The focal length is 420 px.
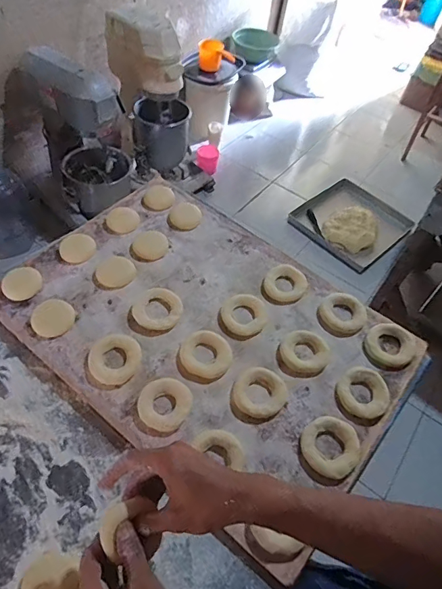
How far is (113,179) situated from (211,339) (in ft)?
4.715

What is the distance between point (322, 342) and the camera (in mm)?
674

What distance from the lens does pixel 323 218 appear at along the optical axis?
2.174 meters

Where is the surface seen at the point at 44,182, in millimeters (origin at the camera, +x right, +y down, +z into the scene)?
(-845, -534, 1988)

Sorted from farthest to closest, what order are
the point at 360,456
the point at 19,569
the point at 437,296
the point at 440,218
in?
the point at 437,296, the point at 440,218, the point at 360,456, the point at 19,569

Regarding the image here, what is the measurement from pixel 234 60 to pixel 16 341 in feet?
8.020

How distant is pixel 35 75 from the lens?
157.3 centimetres

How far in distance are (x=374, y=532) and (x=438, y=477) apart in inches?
59.35

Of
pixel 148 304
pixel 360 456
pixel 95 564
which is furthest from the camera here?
pixel 148 304

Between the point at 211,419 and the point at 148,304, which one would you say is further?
the point at 148,304

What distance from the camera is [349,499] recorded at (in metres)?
0.399

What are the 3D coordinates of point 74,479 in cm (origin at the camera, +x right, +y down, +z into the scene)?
(-18.9, 23.8, 53.4)

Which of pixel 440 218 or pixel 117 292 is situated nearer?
pixel 117 292

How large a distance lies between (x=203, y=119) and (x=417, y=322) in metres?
1.746

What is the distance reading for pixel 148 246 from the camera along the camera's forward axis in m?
0.749

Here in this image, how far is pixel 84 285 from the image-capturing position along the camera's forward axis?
2.280ft

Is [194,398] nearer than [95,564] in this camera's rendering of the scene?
No

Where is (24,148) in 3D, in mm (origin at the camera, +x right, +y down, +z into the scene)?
(-886, -659, 1875)

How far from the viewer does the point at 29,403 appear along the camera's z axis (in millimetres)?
586

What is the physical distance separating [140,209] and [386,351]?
50.6cm

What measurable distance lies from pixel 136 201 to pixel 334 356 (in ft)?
1.534

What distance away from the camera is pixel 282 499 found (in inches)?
15.31

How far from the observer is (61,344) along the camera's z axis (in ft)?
2.048
